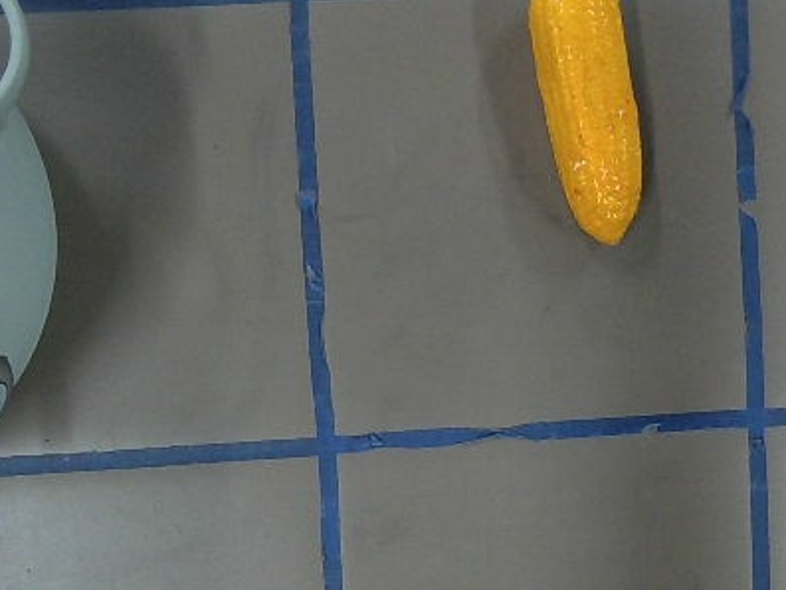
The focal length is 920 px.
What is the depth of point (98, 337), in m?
0.476
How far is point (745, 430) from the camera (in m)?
0.499
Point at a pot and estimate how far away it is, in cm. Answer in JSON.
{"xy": [2, 244], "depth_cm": 37.3}
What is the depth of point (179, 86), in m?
0.472
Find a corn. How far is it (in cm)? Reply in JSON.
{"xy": [587, 101], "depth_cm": 44.9}
